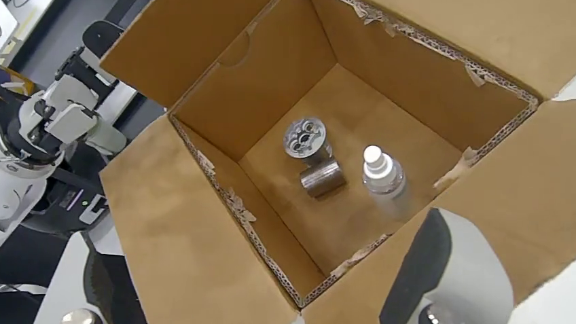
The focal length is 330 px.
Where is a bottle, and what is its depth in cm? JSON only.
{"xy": [383, 176], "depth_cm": 30.7}
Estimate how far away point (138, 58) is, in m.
0.34
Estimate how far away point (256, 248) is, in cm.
29.7
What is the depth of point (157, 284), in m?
0.32
